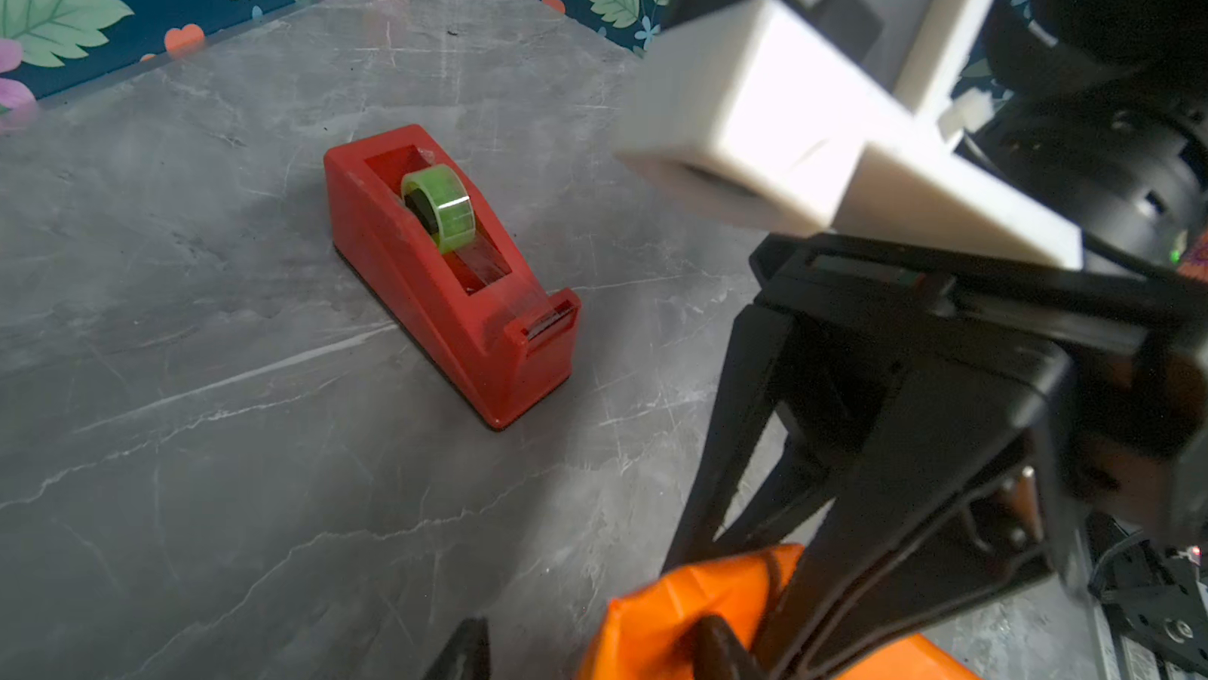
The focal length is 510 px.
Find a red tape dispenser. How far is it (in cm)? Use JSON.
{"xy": [449, 274], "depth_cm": 25.0}
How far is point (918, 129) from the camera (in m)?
0.08
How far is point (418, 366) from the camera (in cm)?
28.3
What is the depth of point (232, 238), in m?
0.29
